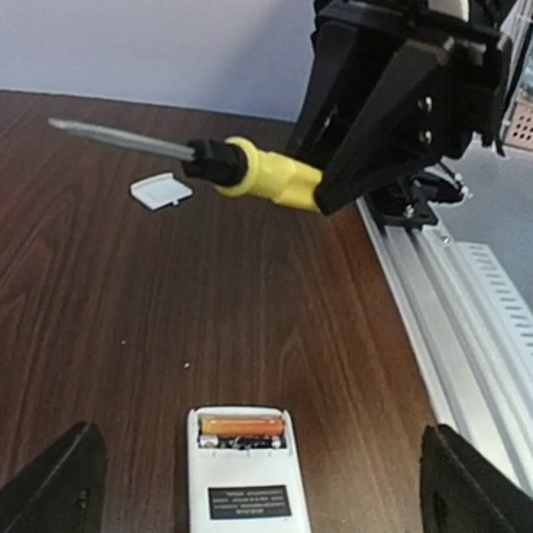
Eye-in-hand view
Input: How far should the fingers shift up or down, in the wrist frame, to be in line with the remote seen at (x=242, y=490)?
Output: 116 millimeters down
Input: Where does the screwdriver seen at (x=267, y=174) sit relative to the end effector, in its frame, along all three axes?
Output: 1 millimeter to the right, 28 millimeters up, 86 millimeters forward
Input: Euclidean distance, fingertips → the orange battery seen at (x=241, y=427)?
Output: 154 millimeters
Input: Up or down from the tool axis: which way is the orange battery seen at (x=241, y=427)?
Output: down
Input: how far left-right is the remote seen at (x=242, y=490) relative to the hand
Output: 9 millimeters to the left
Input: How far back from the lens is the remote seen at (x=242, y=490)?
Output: 198 millimeters
